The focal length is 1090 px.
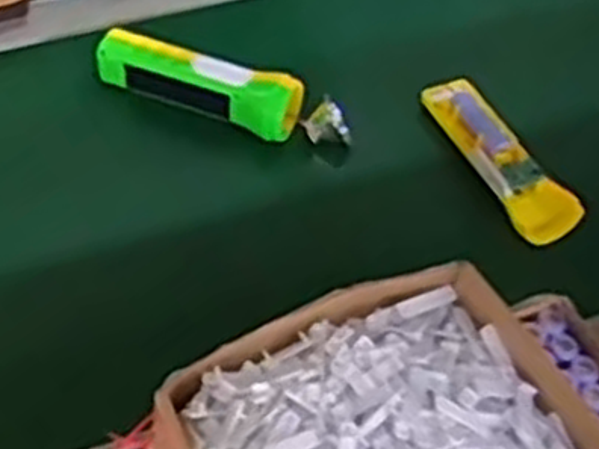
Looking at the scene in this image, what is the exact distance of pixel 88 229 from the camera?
93.8cm

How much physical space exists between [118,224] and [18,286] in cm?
10.7

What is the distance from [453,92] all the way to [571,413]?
36.9 centimetres

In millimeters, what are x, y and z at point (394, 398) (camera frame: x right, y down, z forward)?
(49, 90, 571)

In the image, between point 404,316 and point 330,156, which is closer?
point 404,316

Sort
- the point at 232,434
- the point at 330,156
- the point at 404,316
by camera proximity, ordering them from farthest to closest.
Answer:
the point at 330,156 > the point at 404,316 > the point at 232,434

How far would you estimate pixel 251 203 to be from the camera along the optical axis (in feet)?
2.991

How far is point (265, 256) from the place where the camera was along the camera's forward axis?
0.942 metres

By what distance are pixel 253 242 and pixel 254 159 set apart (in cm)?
8.5

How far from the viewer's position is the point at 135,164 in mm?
910

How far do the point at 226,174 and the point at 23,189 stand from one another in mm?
179

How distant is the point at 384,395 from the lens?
572 mm

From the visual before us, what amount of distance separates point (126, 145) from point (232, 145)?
9.3 centimetres

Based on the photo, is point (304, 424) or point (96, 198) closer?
point (304, 424)

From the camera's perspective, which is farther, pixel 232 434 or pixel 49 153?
pixel 49 153

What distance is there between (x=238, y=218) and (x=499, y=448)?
0.397 m

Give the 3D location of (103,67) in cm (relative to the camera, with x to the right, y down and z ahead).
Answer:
(-15.8, -12.7, 87.4)

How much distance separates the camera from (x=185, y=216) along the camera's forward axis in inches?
36.45

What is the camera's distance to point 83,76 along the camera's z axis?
35.02 inches

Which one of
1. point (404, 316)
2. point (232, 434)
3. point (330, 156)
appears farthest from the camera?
point (330, 156)

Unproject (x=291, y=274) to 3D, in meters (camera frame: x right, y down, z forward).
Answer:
(-0.008, 0.043, 0.949)

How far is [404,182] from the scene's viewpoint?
2.958ft

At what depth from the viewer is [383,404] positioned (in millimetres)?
570
